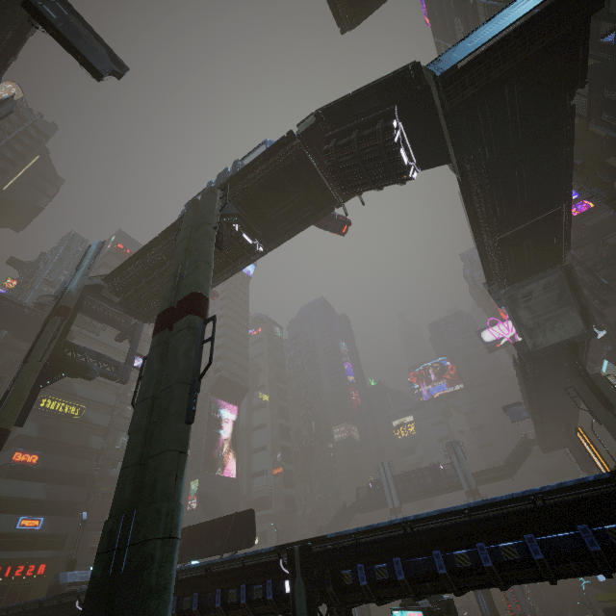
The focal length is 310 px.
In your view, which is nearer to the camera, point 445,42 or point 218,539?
point 218,539

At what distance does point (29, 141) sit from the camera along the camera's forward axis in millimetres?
54781

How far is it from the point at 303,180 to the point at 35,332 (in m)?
40.6

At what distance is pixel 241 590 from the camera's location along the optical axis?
12.3m

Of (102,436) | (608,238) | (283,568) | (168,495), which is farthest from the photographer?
(102,436)

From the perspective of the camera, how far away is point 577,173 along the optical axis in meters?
23.7

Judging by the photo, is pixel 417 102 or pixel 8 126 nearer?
pixel 417 102

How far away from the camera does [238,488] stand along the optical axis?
191 feet

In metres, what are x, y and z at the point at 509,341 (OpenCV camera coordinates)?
(47.30, 7.79, 72.25)

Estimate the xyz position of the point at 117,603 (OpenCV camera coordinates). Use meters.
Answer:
(-3.71, 5.75, 6.00)

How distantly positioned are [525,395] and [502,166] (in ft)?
118

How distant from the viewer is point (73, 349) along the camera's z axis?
22953 mm

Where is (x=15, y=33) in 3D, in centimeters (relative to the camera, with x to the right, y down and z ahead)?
(-2047, -1925, 2158)

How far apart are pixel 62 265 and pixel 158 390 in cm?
5360

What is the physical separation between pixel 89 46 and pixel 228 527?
28.2 meters

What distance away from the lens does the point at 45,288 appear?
45.4 metres

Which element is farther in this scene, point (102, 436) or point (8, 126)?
point (8, 126)

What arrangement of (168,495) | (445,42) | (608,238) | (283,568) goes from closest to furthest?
(168,495), (283,568), (608,238), (445,42)

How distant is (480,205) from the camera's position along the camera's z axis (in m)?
18.6

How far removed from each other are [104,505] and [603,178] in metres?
64.0

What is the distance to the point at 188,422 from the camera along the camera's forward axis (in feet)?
26.5

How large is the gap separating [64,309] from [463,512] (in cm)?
2695

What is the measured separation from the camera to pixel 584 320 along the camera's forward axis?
981 inches
